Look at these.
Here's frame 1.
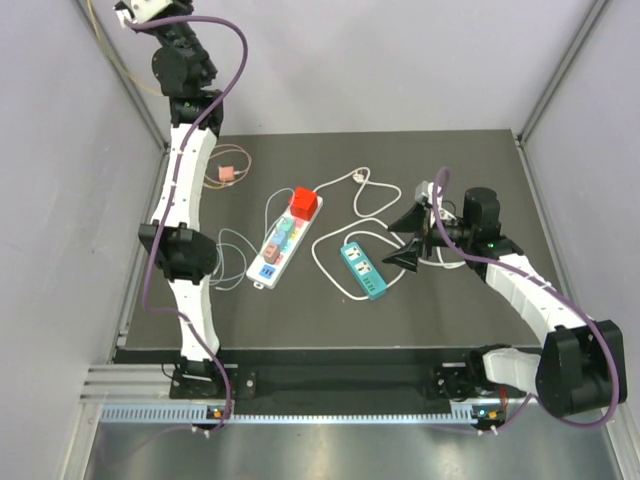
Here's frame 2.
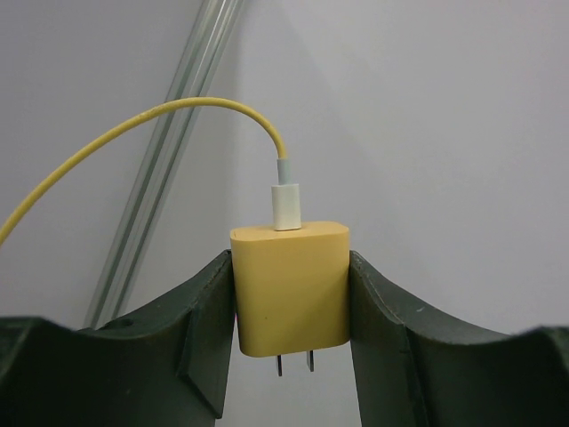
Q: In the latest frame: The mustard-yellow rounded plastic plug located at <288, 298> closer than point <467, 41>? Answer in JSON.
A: {"estimate": true}
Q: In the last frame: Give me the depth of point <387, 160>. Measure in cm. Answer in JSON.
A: {"estimate_cm": 35.5}
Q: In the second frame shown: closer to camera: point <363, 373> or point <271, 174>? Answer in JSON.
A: {"estimate": "point <363, 373>"}
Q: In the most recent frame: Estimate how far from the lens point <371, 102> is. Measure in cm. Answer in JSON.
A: {"estimate_cm": 36.4}
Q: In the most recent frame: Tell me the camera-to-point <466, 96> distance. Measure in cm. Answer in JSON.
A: {"estimate_cm": 33.4}
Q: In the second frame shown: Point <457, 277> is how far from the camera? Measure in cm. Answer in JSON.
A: {"estimate_cm": 32.7}
